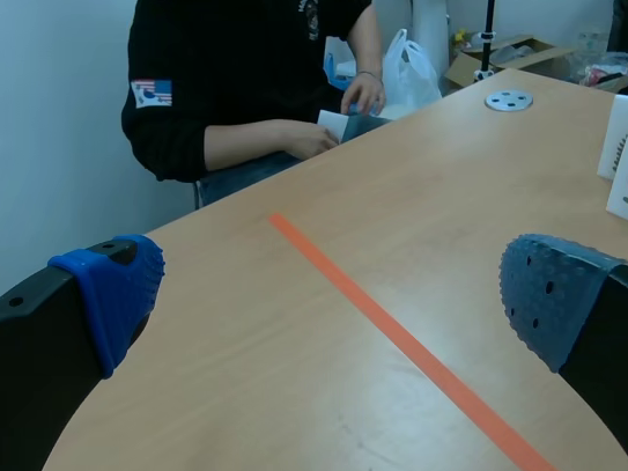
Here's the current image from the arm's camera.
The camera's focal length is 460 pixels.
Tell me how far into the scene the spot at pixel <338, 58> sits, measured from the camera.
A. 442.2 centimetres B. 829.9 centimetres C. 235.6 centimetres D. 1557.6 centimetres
C. 235.6 centimetres
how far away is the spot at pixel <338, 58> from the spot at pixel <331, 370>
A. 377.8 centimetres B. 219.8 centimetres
B. 219.8 centimetres
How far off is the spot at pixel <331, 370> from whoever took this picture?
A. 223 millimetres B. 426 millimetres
B. 426 millimetres
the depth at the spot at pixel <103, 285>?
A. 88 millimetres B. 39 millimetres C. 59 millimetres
A. 88 millimetres
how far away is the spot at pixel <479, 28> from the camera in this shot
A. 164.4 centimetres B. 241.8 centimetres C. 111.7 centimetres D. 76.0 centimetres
B. 241.8 centimetres
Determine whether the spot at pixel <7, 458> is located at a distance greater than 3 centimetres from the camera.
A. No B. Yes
B. Yes
